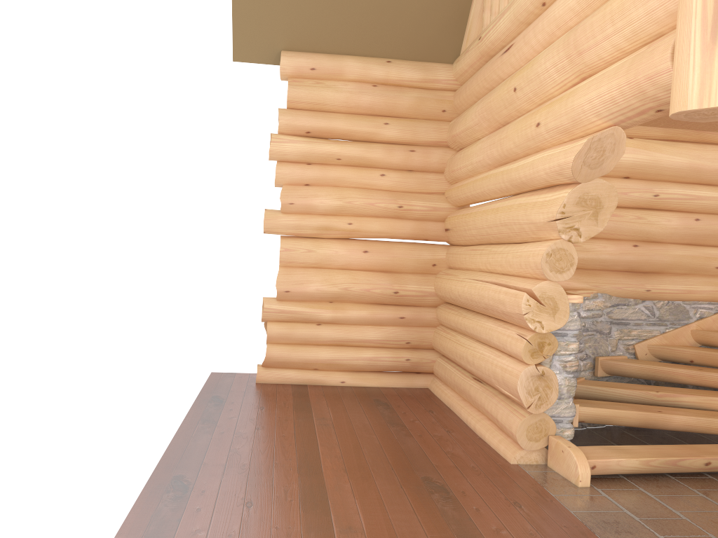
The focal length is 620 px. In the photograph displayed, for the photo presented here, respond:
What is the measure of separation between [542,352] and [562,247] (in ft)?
3.05

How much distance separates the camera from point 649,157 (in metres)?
6.69

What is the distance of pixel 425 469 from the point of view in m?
5.19

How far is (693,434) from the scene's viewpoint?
22.1 ft

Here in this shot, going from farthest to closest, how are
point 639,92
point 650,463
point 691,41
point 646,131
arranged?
point 646,131
point 650,463
point 639,92
point 691,41

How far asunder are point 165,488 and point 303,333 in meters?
3.87

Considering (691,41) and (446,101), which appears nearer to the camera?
(691,41)

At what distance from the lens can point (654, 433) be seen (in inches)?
264

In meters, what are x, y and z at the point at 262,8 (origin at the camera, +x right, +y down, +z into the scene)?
(-1.20, -3.26, 7.75)

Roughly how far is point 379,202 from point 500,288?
278 centimetres

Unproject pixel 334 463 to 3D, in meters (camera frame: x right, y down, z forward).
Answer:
(-0.21, 1.64, 5.23)

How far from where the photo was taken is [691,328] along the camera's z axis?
22.9ft

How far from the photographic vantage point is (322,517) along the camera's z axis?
4154 millimetres

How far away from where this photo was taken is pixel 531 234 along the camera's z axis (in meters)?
5.69

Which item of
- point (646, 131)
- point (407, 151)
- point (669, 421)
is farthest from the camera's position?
point (407, 151)

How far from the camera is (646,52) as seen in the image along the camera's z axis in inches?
149

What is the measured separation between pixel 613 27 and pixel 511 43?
218cm

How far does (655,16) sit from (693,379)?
407 cm

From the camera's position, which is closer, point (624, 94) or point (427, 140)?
point (624, 94)

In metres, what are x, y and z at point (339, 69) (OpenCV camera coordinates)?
(-0.26, -2.60, 8.11)

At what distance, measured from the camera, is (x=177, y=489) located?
4507mm

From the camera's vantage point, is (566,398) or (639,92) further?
(566,398)

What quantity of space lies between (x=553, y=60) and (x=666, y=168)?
250cm
